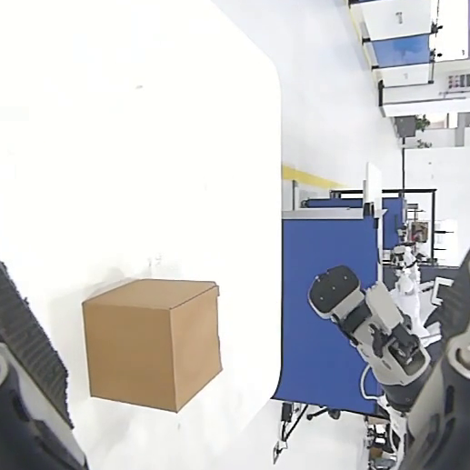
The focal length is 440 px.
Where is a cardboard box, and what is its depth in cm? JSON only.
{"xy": [153, 334], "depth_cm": 32.1}
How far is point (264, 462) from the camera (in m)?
2.790
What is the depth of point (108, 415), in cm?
36.8
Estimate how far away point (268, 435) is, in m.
2.843
